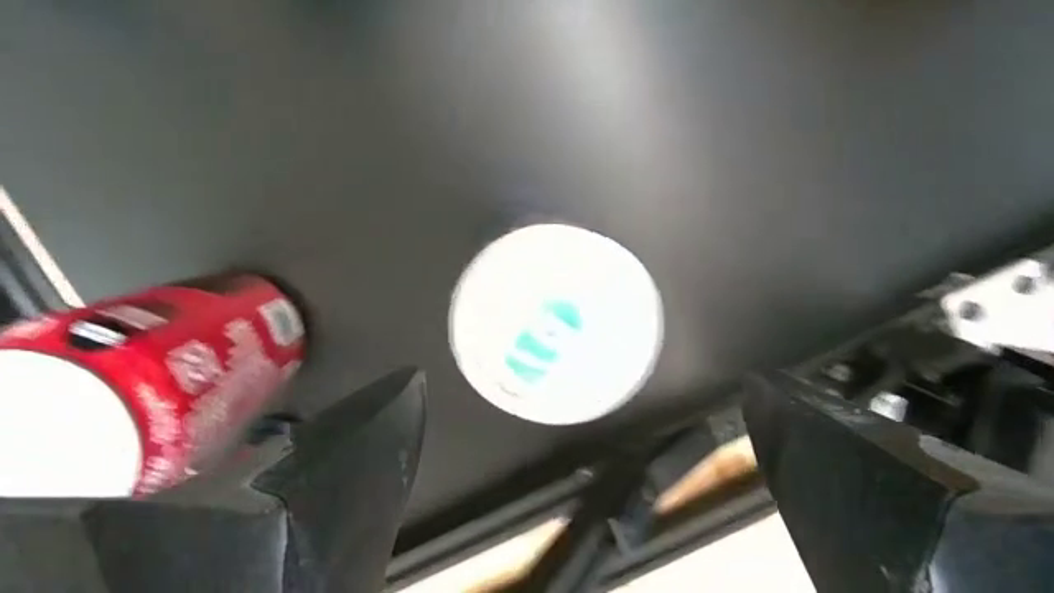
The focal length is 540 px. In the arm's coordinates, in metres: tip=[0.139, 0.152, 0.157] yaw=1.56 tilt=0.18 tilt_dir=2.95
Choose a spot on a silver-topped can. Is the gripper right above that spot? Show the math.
Silver-topped can: pixel (557, 323)
Going straight down, the gripper lands at: (558, 311)
Offset right in the picture ≈ 0.000 m
Offset up in the picture ≈ -0.004 m
Picture right, in the arm's axes = (cos(yaw), sin(yaw)) = (cos(1.56), sin(1.56)) = (0.011, 1.000)
Picture up, in the arm's axes = (-sin(yaw), cos(yaw)) = (-1.000, 0.011)
Move = offset right · picture right + offset up · picture up = 0.000 · (0.011, 1.000) + (-0.004) · (-1.000, 0.011) = (0.004, 0.000) m
Goal = tip + move = (0.139, 0.152) + (0.004, 0.000) = (0.143, 0.152) m
Distance to move = √(0.004² + 0.000²) = 0.004 m
Lined up (within 0.02 m)? 0.004 < 0.02, so yes
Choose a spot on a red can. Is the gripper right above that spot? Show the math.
Red can: pixel (157, 371)
Going straight down, the gripper lands at: (558, 311)
Offset right in the picture ≈ -0.125 m
Offset up in the picture ≈ -0.014 m
Picture right, in the arm's axes = (cos(yaw), sin(yaw)) = (cos(1.56), sin(1.56)) = (0.011, 1.000)
Picture up, in the arm's axes = (-sin(yaw), cos(yaw)) = (-1.000, 0.011)
Move = offset right · picture right + offset up · picture up = -0.125 · (0.011, 1.000) + (-0.014) · (-1.000, 0.011) = (0.013, -0.125) m
Goal = tip + move = (0.139, 0.152) + (0.013, -0.125) = (0.152, 0.027) m
Distance to move = √(0.013² + (-0.125)²) = 0.126 m
Lined up (within 0.02 m)? 0.126 ≥ 0.02, so no
